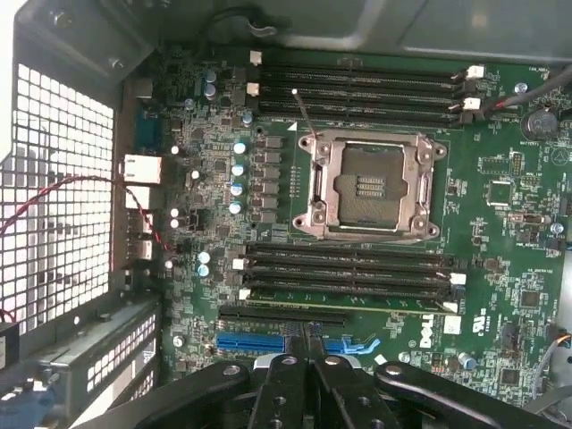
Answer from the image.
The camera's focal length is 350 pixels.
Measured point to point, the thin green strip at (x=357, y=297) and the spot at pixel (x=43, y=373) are 19 centimeters apart.
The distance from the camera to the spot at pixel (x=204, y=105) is 25 centimeters.
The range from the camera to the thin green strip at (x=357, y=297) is 25 centimeters.
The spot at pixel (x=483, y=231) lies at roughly 25 centimeters from the camera.
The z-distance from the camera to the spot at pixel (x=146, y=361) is 23 centimeters.
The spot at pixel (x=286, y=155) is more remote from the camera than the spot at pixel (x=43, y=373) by 10 centimeters.
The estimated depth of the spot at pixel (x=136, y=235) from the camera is 24 centimeters.
